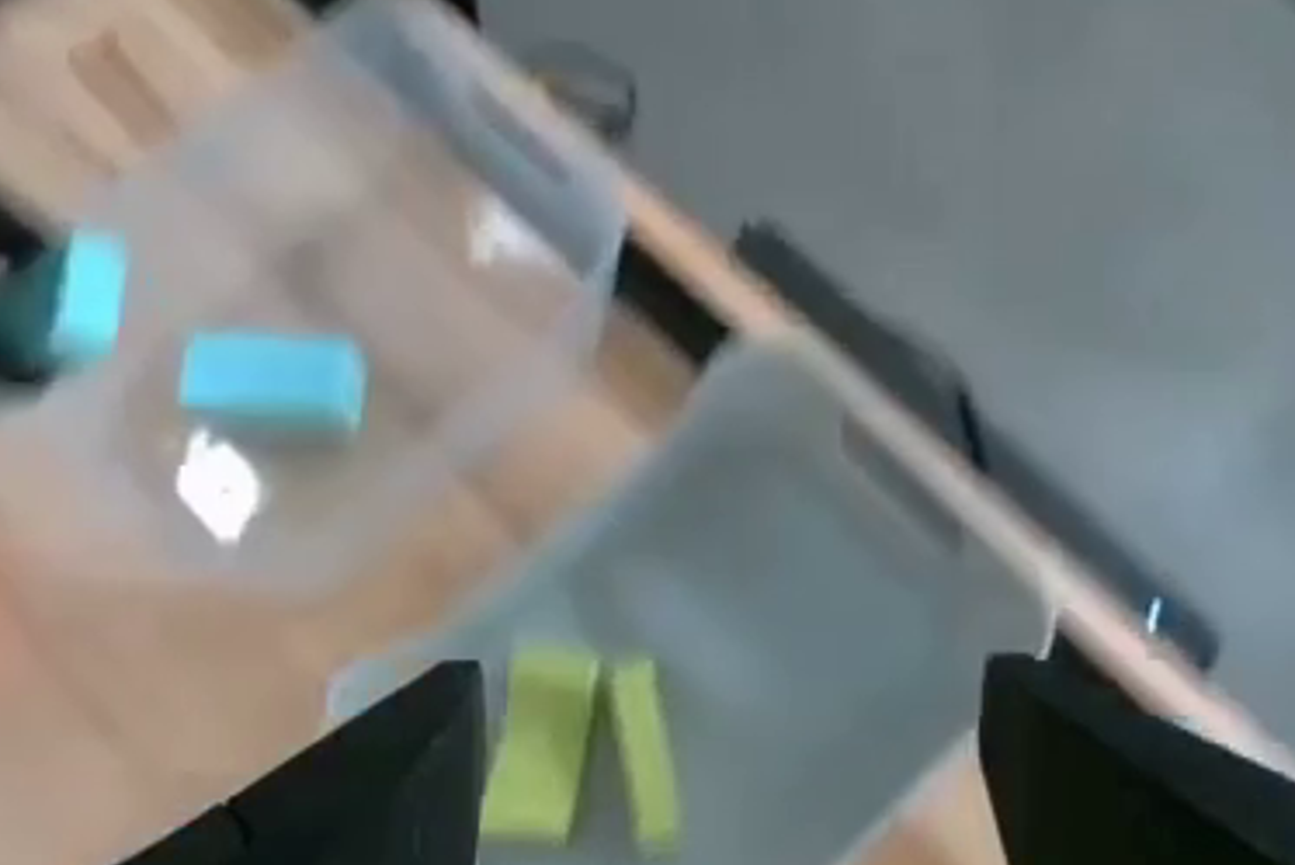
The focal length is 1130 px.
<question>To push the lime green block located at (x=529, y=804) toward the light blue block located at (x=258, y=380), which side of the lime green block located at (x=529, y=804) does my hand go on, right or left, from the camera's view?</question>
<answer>Right</answer>
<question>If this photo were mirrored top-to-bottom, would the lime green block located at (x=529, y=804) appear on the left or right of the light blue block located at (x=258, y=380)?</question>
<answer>Right</answer>
